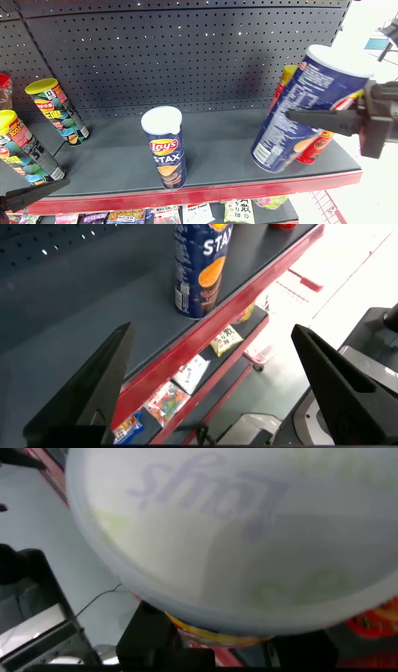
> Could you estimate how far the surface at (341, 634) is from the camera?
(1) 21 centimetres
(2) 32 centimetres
2
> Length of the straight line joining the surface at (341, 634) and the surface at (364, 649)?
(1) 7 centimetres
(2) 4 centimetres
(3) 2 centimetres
2
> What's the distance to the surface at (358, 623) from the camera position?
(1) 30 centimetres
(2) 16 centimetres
1
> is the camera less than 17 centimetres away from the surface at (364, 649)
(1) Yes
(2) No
2
